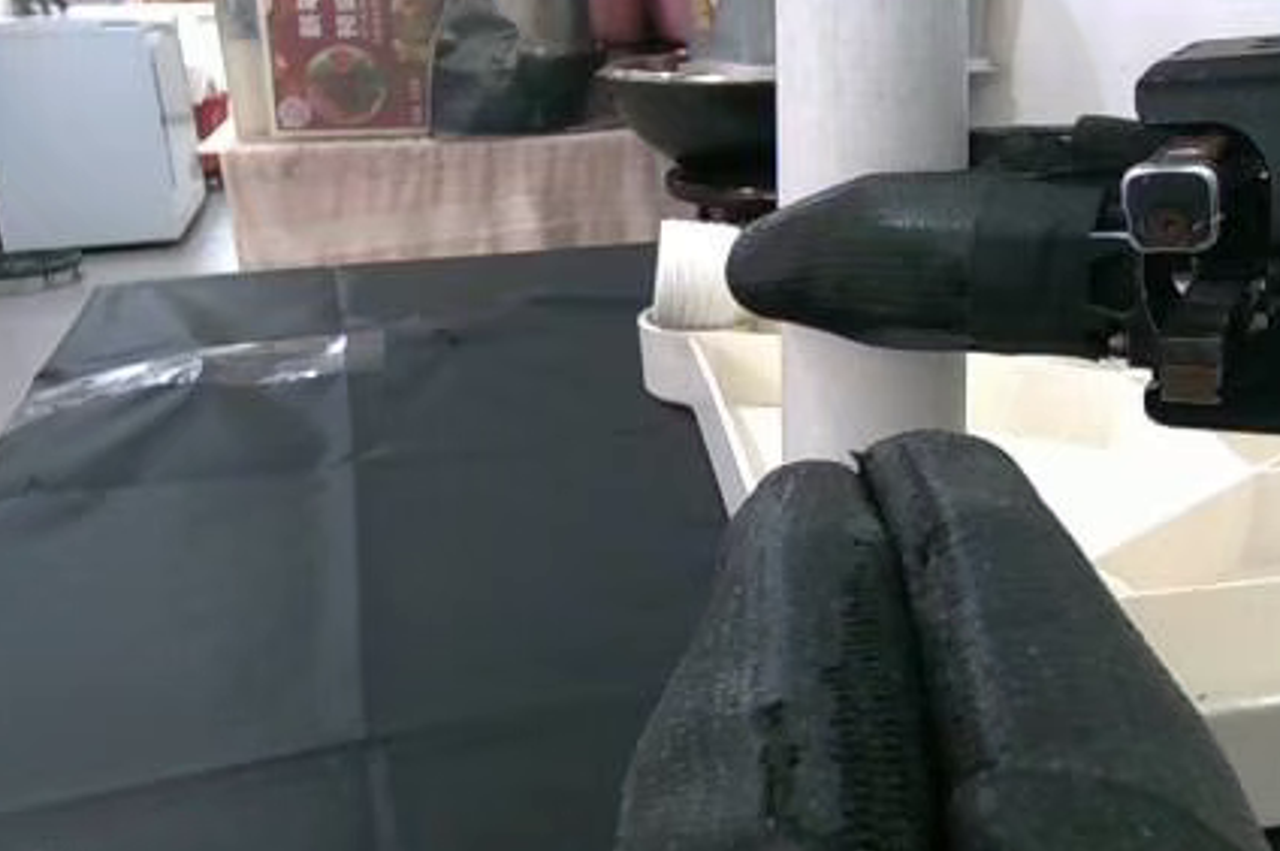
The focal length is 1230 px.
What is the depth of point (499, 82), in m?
1.289
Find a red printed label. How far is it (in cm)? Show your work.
Pixel: (348, 31)
Endpoints: (267, 52), (430, 52)
Size in pixels = 430 - 267 = 163 px
Actual size ≈ 15.5 cm
Depth = focal length · actual size / size in pixels = 1230 · 15.5 / 163 = 117.0 cm
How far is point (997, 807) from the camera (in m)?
0.060
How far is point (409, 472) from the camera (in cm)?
47.5
